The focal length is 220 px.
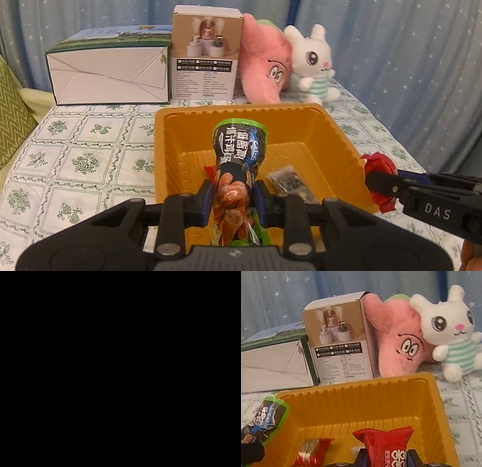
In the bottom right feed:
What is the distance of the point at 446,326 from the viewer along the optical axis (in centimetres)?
40.0

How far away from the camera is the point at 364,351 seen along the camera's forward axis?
0.485 meters

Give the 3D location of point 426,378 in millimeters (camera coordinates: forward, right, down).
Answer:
(327, 96, 13)

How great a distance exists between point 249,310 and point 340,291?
560mm

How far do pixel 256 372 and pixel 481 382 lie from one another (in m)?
0.533

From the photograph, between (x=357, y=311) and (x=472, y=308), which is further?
(x=472, y=308)

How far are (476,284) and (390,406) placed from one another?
427 mm

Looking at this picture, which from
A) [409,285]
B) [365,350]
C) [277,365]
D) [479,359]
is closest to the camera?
[479,359]

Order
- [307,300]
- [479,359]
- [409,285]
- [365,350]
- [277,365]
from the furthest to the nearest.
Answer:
[307,300] → [409,285] → [277,365] → [365,350] → [479,359]

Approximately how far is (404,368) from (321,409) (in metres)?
0.177

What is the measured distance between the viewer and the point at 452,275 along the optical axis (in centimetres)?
53.8

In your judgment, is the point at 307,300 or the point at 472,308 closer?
the point at 472,308

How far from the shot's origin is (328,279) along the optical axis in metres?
0.810

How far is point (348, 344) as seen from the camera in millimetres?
485

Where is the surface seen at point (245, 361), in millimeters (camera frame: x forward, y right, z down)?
(541, -308, -28)

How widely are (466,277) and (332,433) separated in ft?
1.680

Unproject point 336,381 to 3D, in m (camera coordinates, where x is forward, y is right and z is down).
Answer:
(0.534, -0.060, 0.029)

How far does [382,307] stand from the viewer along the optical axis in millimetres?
461

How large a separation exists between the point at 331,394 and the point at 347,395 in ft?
0.089

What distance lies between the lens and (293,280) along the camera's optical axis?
2.654 ft

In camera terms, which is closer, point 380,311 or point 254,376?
point 380,311

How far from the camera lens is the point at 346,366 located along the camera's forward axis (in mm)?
511

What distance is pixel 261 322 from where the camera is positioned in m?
1.018
